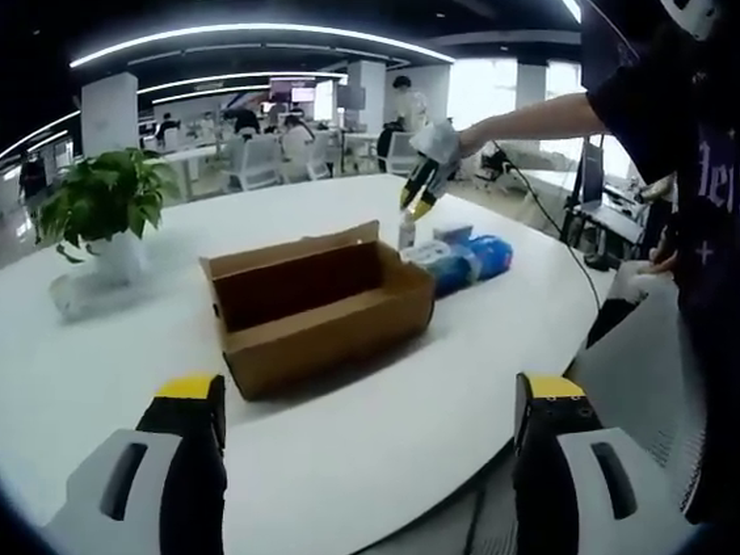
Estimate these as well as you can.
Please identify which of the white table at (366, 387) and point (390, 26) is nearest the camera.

I'd say the white table at (366, 387).

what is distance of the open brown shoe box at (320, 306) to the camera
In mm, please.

About 459 mm.

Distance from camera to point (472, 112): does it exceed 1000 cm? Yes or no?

no

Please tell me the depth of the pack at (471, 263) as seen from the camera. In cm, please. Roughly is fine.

About 53 cm from the camera.

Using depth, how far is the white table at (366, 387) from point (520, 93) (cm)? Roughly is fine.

Estimated: 592 cm.

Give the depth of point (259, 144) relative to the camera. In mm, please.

I'd estimate 2321 mm.

